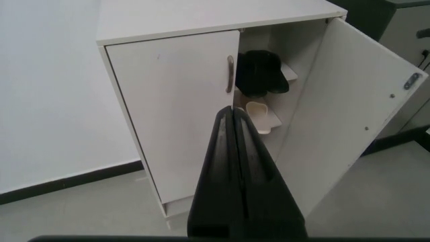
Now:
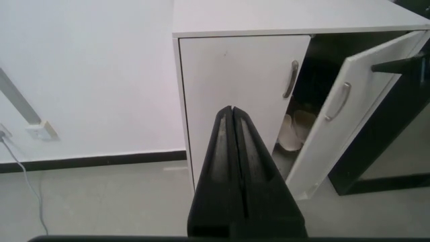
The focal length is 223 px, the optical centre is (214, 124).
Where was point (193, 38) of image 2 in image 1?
[120, 44]
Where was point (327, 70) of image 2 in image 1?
[268, 61]
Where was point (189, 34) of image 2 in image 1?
[115, 41]
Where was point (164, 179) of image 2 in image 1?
[129, 192]
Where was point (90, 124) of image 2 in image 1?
[34, 147]
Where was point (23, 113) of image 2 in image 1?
out of view
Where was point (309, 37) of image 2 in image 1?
[238, 32]
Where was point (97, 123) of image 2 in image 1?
[42, 145]
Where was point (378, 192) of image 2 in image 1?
hidden
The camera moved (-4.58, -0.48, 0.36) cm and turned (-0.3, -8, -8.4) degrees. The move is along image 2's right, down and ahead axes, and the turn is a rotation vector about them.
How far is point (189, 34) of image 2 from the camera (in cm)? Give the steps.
Match in image 1: (115, 41)
Lens distortion: small
Corrected for the turn = (115, 41) rotated by (0.3, 8, 8.4) degrees = (162, 33)
Parallax in x = 162 - 189 = -27 px
Pixels from centre = 162 - 214 = -52 px
Depth = (focal length * move right - pixels from centre * move ahead) / parallax = (223 * (-4.58) - (-52) * 0.36) / (-27) = (-1021.34 - (-18.72)) / (-27) = -1002.62 / (-27) = 37.1 cm
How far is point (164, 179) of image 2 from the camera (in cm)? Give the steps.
Match in image 1: (129, 192)
Lens distortion: small
Corrected for the turn = (129, 192) rotated by (0.3, 8, 8.4) degrees = (155, 177)
Parallax in x = 155 - 164 = -9 px, too small to triangulate
Depth: about 102.8 cm
